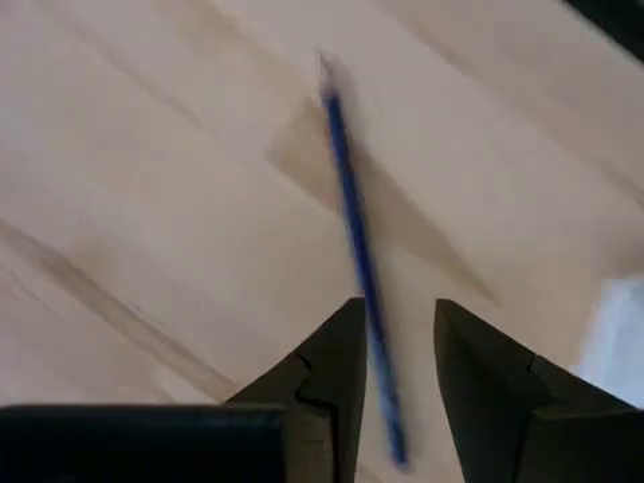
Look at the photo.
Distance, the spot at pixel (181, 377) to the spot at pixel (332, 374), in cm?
roughly 13.6cm

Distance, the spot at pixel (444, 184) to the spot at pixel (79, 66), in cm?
roughly 15.9cm

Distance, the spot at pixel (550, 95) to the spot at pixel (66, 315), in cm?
roughly 22.3cm

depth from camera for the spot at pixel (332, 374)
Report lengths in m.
roughly 0.068m

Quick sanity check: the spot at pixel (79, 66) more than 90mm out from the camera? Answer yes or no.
yes

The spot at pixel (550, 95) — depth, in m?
roughly 0.176m

